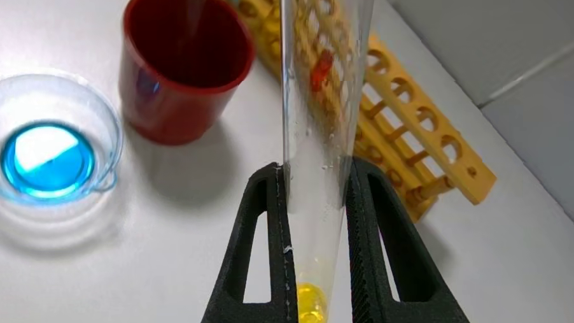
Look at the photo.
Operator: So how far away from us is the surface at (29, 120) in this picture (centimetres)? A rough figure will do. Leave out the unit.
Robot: 28
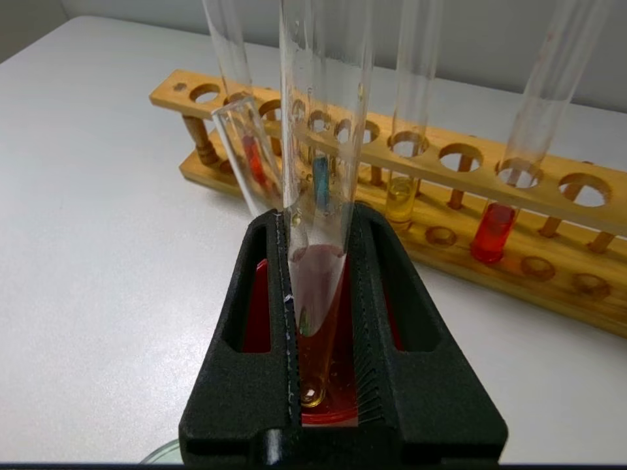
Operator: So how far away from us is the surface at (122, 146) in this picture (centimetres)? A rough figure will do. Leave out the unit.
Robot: 41
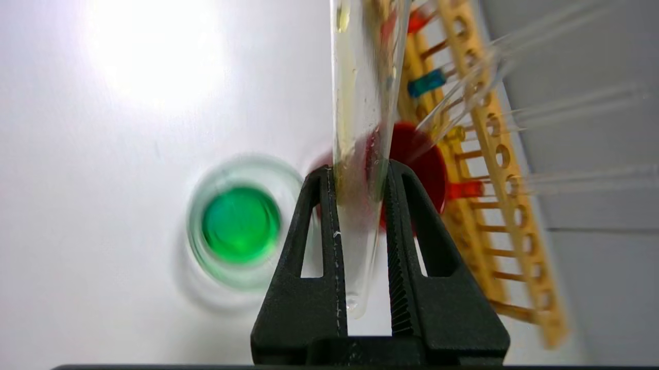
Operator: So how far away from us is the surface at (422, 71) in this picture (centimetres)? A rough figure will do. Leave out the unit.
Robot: 36
